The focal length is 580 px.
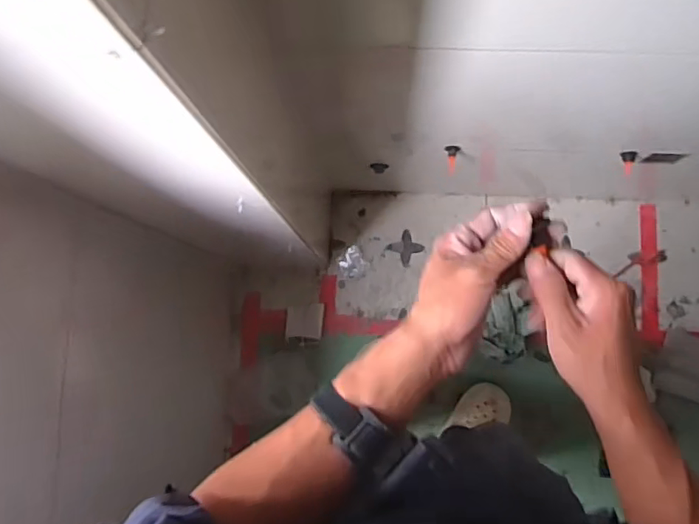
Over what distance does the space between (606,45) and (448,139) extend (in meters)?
0.427

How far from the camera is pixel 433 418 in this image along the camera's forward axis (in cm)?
156.4

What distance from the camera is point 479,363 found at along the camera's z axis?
145.5cm

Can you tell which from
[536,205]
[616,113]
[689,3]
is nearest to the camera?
[536,205]

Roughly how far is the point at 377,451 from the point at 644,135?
1.343 metres

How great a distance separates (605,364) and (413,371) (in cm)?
14.2

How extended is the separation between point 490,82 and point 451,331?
118.1 centimetres

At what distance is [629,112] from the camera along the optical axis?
1430 mm

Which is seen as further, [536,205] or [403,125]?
[403,125]

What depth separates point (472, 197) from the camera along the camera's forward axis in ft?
5.045

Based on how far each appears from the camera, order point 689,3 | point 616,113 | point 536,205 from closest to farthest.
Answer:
1. point 536,205
2. point 689,3
3. point 616,113

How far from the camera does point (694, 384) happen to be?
1.391 metres

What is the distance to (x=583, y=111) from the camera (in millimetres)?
1452

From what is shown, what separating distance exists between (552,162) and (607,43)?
0.305 metres

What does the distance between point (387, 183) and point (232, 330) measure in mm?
572

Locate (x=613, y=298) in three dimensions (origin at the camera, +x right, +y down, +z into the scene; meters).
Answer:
(0.194, 0.027, 0.425)

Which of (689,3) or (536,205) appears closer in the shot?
(536,205)

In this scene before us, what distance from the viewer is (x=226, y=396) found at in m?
1.550

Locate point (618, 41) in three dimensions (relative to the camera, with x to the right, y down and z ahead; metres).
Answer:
(0.638, -0.523, 1.374)

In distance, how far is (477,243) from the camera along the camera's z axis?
465 mm

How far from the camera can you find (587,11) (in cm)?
135.3

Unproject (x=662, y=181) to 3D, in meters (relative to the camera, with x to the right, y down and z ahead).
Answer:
(0.793, -0.203, 1.466)
